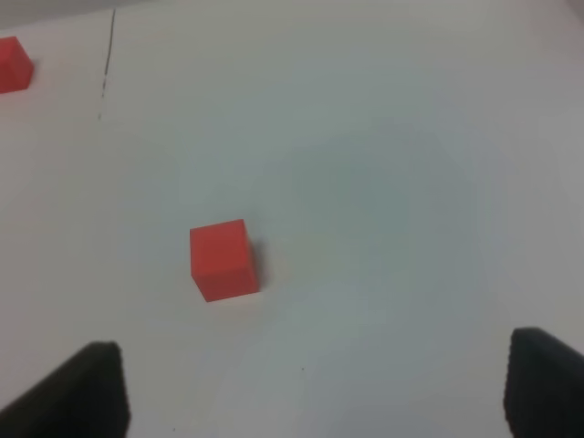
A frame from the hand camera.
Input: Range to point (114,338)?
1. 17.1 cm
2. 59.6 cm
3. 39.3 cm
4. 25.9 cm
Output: 3
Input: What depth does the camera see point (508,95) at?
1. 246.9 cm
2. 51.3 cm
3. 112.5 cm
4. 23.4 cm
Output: 2
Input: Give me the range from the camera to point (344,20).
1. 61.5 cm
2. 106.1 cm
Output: 1
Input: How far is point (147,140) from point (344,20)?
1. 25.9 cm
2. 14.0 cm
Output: 1
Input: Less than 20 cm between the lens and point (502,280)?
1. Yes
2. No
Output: 2
